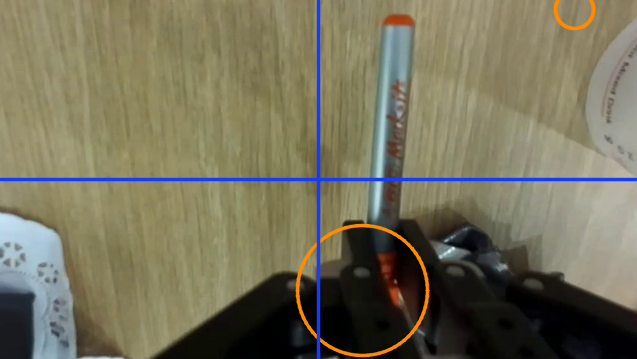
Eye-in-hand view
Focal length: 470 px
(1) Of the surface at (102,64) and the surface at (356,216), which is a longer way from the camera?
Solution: surface at (356,216)
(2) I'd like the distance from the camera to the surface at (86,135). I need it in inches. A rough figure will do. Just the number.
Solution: 7
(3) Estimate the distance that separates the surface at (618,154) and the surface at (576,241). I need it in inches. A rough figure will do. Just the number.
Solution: 2
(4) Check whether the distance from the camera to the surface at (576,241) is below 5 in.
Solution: no
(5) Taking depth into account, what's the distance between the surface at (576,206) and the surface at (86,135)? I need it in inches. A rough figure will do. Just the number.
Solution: 8
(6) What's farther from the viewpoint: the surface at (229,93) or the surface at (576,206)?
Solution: surface at (576,206)
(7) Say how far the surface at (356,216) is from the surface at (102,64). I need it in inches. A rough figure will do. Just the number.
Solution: 4
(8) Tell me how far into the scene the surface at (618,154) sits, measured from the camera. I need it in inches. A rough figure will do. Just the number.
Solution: 7
